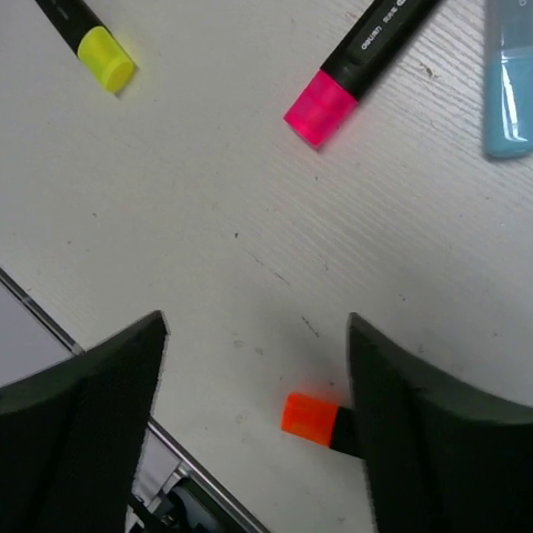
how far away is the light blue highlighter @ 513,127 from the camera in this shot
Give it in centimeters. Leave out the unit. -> 20
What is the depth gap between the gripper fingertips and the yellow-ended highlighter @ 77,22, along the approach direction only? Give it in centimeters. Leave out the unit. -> 22
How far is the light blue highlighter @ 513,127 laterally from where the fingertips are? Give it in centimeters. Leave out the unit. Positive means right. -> +12
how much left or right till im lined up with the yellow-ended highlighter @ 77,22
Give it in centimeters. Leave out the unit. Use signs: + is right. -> -12
